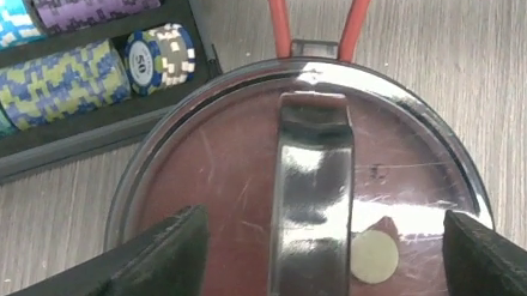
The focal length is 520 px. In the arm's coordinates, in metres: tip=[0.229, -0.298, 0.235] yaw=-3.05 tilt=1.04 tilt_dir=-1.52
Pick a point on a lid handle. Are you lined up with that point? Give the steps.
Lid handle: at (313, 189)
Spot straight below the gripper: (323, 219)
Gap right in the picture ≈ -0.003 m
Gap up in the picture ≈ 0.008 m
Picture right, in the arm's axes = (cos(yaw), sin(yaw)) = (cos(-3.05), sin(-3.05)) = (-0.996, -0.091)
Picture up, in the arm's axes = (-sin(yaw), cos(yaw)) = (0.091, -0.996)
Move = gap right × picture right + gap up × picture up = -0.003 × (-0.996, -0.091) + 0.008 × (0.091, -0.996) = (0.004, -0.008) m
Goal = tip + move = (0.229, -0.298) + (0.004, -0.008) = (0.233, -0.306) m
Distance to move = √(0.004² + (-0.008)²) = 0.009 m
Lined up (within 0.02 m)? 0.009 < 0.02, so yes
